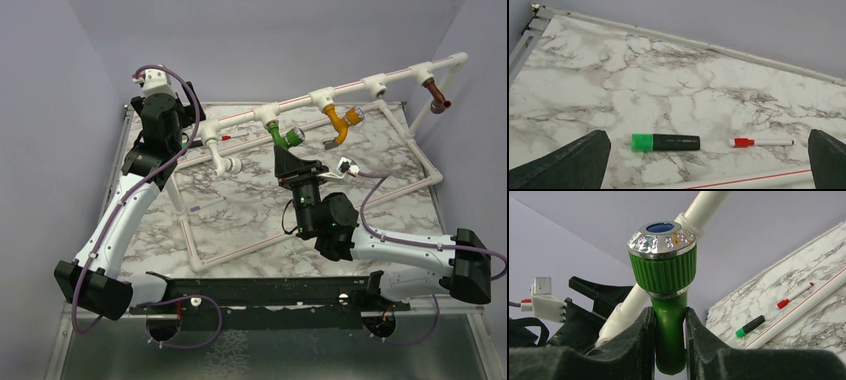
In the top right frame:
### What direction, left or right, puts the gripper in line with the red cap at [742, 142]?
Confirmed: right.

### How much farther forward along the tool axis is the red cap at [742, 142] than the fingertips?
Roughly 0.209 m ahead of the tips.

